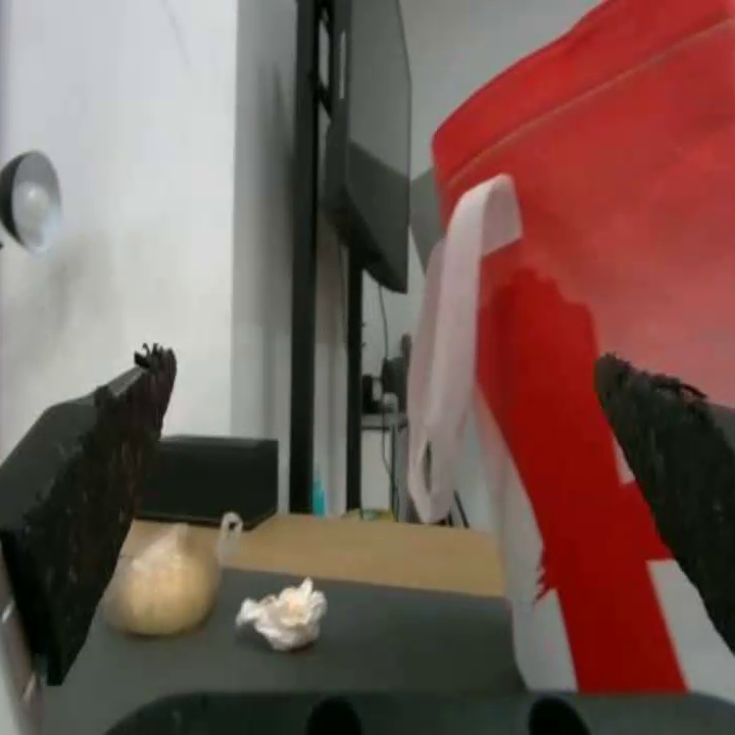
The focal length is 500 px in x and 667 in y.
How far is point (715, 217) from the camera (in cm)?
16.6
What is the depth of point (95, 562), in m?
0.088
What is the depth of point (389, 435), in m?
2.009
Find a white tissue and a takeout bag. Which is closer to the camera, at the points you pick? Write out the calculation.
White tissue: at (286, 619), depth ≈ 41.1 cm
Takeout bag: at (633, 180), depth ≈ 18.4 cm
Compare the depths: 18.4 < 41.1
Closer to the camera: takeout bag
